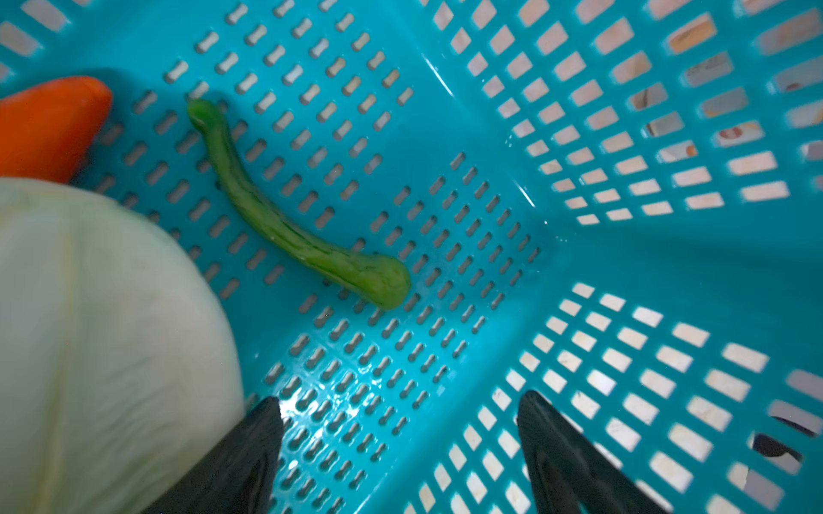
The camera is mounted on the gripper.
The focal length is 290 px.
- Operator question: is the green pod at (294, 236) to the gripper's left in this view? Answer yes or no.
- yes
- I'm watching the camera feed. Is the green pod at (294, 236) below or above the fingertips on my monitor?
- above
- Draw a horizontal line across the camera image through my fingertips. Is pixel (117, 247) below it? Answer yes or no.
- no
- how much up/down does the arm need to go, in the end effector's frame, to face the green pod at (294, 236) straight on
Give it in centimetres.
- 4 centimeters up
